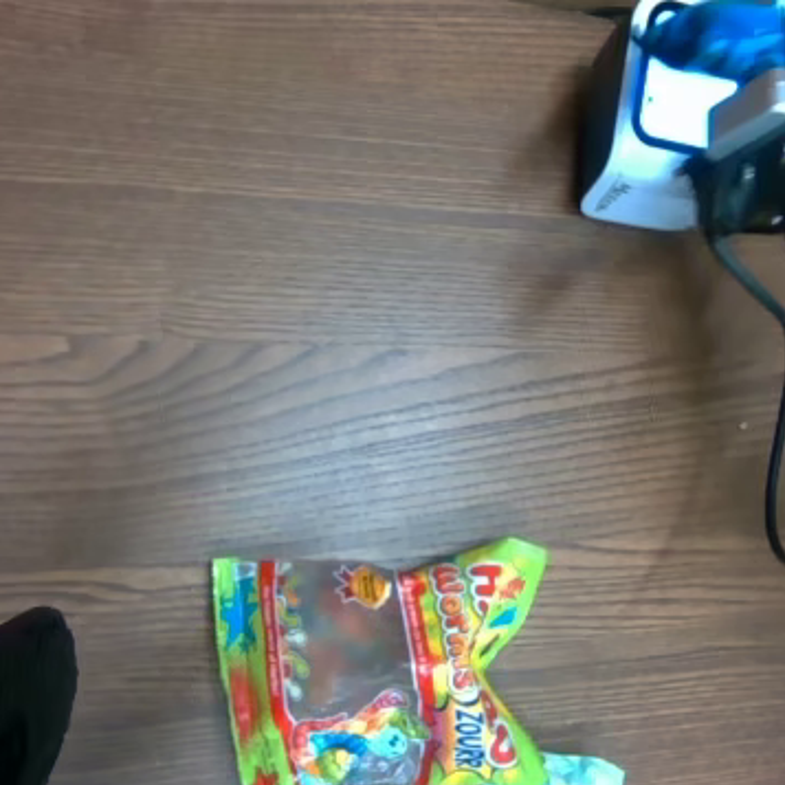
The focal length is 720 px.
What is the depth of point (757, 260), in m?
0.524
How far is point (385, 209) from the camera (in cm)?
44.8
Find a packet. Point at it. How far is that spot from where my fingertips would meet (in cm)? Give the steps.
Where the fingertips would meet: pixel (435, 650), depth ≈ 9.5 cm
Packet: pixel (361, 645), depth ≈ 35.8 cm
Ahead = object depth - fingertip depth = 35.8 - 9.5 = 26.3 cm
Right of the fingertips ≈ -4.0 cm
Down from the fingertips ≈ 9.0 cm
Straight-line distance = √(ahead² + right² + down²) = √(26.3² + (-4.0)² + 9.0²) = 28.1 cm
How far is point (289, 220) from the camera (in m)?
0.429
